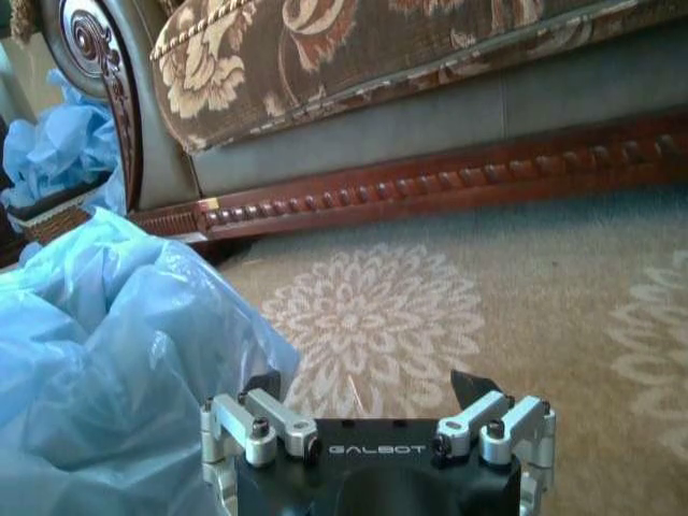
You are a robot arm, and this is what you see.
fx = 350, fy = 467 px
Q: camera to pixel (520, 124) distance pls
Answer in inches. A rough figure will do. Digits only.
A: 22
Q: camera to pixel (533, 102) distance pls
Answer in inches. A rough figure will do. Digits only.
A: 22
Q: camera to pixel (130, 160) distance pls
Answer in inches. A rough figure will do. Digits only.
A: 34
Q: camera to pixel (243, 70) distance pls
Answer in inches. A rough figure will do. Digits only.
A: 24
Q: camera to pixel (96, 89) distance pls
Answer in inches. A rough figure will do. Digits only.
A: 32
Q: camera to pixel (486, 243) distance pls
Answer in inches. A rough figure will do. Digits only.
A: 27
